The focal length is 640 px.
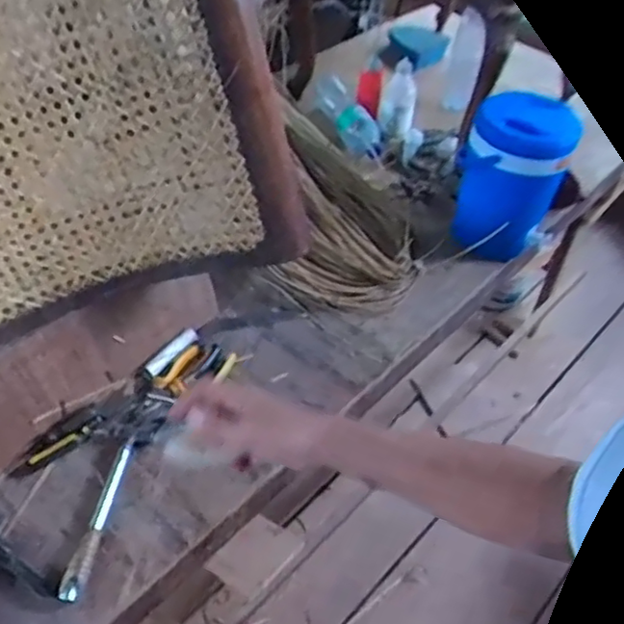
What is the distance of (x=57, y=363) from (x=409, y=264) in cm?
57.9

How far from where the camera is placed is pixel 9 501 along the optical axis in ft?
2.652

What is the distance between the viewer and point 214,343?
0.987 metres

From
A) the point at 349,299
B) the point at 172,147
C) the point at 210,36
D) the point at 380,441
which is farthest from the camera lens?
the point at 349,299

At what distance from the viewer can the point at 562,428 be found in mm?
1812

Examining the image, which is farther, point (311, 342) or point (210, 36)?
point (311, 342)

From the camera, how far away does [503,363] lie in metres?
1.773

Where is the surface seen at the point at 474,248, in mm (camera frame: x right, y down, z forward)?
(287, -112, 1124)

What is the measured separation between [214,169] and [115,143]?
0.114 m

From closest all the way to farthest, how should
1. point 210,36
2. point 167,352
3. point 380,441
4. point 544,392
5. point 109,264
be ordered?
point 380,441, point 210,36, point 109,264, point 167,352, point 544,392

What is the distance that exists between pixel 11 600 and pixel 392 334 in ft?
2.132

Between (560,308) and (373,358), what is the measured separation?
1.120m

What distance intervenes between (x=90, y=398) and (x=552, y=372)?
4.680ft

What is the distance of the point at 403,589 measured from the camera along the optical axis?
141.7 centimetres

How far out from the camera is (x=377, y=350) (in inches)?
40.81

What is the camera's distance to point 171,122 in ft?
2.312

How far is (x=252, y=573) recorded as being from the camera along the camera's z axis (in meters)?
1.315

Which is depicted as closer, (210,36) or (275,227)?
(210,36)

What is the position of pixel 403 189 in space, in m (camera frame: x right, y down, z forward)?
(0.180, -0.242, 1.254)

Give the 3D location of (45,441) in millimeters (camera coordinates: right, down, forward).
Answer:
(-352, 171, 840)

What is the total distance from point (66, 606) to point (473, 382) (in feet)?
4.006

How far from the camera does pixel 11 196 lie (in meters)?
0.721

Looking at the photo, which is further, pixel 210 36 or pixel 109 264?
pixel 109 264
